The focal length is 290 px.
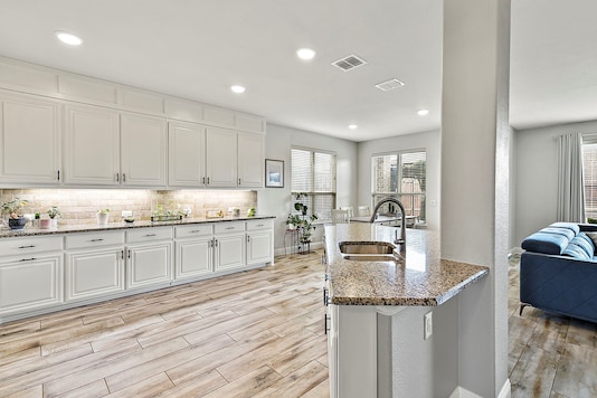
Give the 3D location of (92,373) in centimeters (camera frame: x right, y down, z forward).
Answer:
(-149, 127, 233)

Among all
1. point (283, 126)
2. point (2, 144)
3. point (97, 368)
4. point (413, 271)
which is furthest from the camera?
point (283, 126)

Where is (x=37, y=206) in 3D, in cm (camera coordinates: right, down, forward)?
(-303, 7, 371)

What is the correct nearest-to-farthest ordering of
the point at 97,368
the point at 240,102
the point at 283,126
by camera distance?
the point at 97,368 → the point at 240,102 → the point at 283,126

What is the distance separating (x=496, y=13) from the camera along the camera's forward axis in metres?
1.49

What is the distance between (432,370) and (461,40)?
1.86m

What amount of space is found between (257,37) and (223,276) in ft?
11.4

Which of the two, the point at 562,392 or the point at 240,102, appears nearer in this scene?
the point at 562,392

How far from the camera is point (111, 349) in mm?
2658

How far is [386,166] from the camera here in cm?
734

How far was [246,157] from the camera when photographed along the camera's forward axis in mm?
5180

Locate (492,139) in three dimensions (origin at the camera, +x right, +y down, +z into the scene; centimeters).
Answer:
(105, -32, 150)

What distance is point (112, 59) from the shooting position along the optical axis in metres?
3.20

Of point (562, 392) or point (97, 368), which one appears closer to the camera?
point (562, 392)

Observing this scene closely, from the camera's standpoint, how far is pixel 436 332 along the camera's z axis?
5.42ft

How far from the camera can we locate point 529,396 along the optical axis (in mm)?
1857

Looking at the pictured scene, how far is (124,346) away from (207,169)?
2.67m

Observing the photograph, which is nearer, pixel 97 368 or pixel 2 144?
pixel 97 368

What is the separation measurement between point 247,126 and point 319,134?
219 centimetres

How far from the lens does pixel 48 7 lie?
7.64ft

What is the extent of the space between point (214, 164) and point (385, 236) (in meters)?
3.13

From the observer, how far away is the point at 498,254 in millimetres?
1578

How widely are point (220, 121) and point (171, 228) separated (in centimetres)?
185
